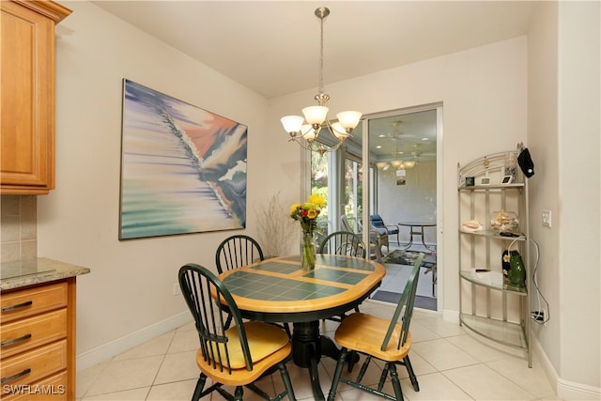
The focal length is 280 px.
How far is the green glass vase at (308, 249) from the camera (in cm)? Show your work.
Opposite edges: (307, 232), (309, 270)
Physical size ≈ 29.3 cm
Apparent size = √((309 - 307)² + (270 - 232)²) = 38 px
Depth = focal length × physical size / apparent size = 280 × 29.3 / 38 = 215.9 cm
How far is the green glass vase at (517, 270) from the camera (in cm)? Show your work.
Opposite edges: (517, 251), (515, 288)
Physical size ≈ 30.2 cm
Apparent size = √((517 - 515)² + (288 - 251)²) = 37 px
Depth = focal length × physical size / apparent size = 280 × 30.2 / 37 = 228.5 cm
